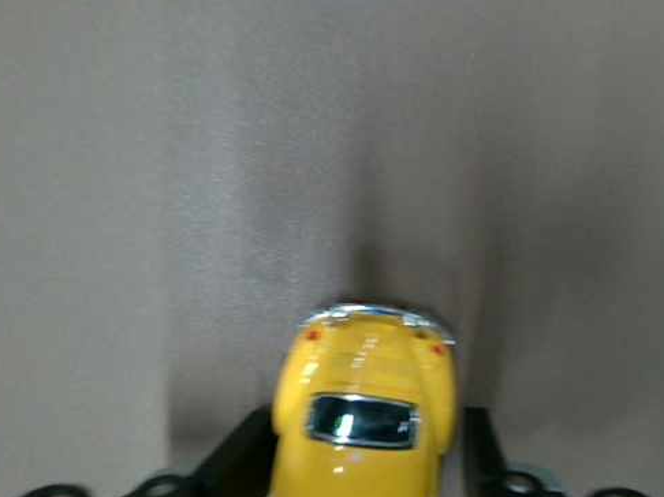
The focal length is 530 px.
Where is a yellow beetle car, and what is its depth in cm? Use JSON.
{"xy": [358, 426], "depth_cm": 12.6}
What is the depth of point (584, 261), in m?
0.149
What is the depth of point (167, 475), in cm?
11.6
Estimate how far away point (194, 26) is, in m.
0.139
